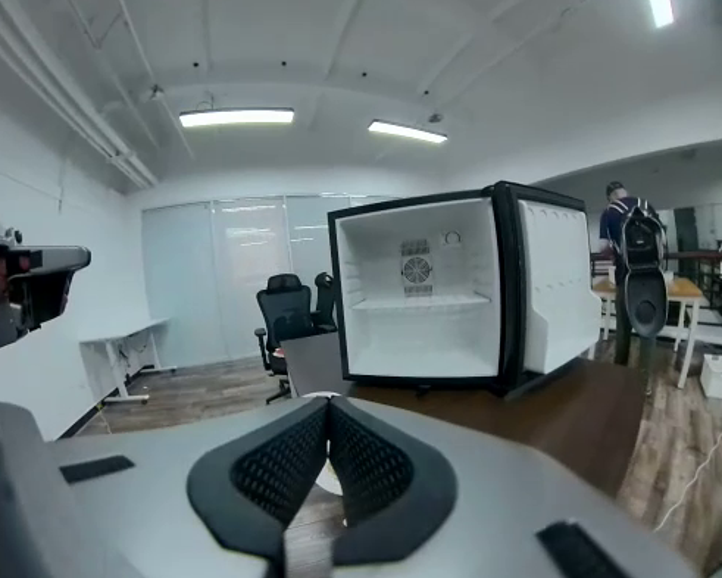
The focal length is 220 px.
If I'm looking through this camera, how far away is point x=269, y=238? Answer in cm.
Around 311.9 centimetres.
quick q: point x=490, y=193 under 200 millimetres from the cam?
No.
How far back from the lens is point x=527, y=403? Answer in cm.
Around 42.5 centimetres.
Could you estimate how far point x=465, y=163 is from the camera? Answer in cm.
Around 365.5 centimetres.
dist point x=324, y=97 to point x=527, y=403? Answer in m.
Around 3.707 metres.
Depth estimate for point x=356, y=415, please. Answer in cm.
Around 8.8 centimetres.
